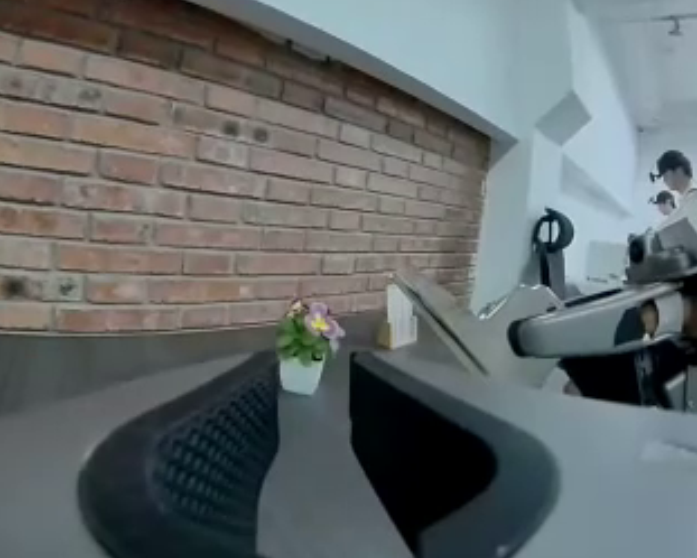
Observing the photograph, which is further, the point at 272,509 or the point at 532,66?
the point at 532,66

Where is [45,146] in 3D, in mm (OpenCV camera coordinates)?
(-511, -197, 414)

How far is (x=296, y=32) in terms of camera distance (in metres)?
0.566

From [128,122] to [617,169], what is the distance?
13.214 feet

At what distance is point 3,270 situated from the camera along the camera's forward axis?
42.2 centimetres

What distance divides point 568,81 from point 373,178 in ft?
3.236

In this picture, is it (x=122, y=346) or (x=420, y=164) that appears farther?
(x=420, y=164)

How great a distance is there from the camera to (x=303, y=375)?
545 mm

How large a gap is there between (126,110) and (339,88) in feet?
1.698

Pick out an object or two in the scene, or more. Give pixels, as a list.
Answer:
- clip (438, 326)

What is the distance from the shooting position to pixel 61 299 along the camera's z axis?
0.502 metres

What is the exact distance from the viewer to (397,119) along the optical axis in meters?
0.932

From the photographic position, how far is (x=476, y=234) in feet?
4.584

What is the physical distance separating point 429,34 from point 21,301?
1120 millimetres

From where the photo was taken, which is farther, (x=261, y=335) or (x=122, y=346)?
(x=261, y=335)

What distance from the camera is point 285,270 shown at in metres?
0.807

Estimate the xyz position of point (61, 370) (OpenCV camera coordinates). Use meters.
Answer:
(-0.430, 0.165, 0.428)

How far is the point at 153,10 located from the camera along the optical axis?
44.3 centimetres
